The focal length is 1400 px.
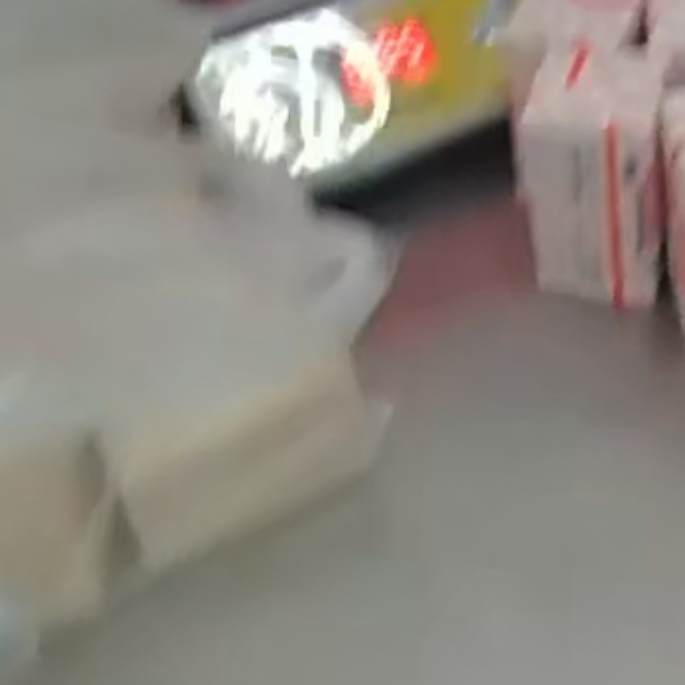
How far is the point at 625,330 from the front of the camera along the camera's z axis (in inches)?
31.09

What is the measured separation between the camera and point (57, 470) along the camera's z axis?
59.3 cm

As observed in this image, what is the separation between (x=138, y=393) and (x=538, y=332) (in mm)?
278

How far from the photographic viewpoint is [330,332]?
2.057 feet

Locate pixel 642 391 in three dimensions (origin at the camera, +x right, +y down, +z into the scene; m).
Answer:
(0.163, 0.027, 0.756)

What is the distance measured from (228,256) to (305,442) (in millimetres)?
101

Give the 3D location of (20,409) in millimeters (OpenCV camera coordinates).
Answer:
(-129, 26, 584)

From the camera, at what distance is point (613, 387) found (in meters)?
0.758

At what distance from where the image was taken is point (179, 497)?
652 millimetres

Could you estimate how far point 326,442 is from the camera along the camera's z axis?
0.675 m

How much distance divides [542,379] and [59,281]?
28.9cm

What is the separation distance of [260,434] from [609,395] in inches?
8.19

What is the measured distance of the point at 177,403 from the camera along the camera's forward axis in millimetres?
610

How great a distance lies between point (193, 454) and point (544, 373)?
0.717 feet

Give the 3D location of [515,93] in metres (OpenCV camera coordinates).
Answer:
(0.100, -0.144, 0.796)

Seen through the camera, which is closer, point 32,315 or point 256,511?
point 32,315

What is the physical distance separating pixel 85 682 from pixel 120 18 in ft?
1.070

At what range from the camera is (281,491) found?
67.8cm

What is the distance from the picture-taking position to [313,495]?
69.2 cm
